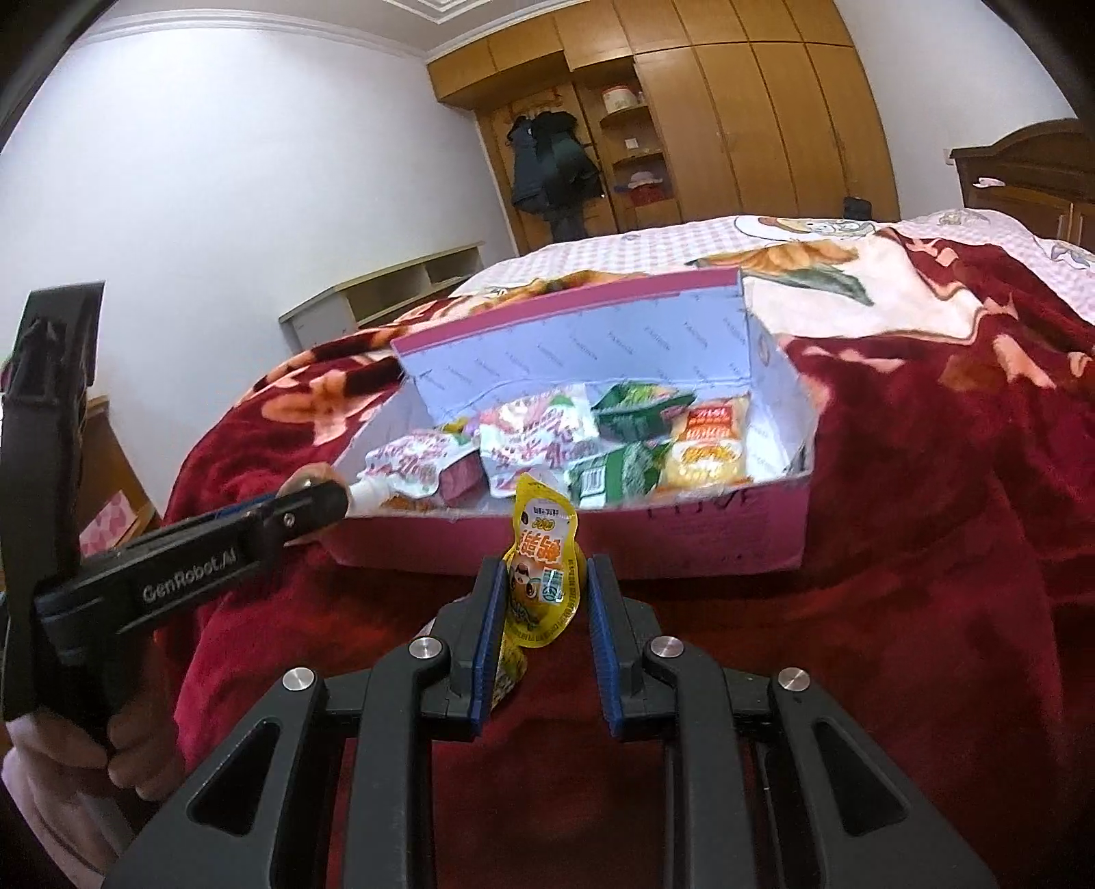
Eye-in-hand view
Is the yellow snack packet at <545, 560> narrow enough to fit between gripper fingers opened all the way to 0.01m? no
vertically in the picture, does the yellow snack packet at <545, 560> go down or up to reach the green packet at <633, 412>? up
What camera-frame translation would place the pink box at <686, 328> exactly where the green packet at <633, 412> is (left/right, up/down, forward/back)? left 0.044m, then down 0.061m, then back 0.029m
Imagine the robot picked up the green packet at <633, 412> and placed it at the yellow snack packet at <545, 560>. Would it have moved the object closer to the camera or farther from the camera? closer
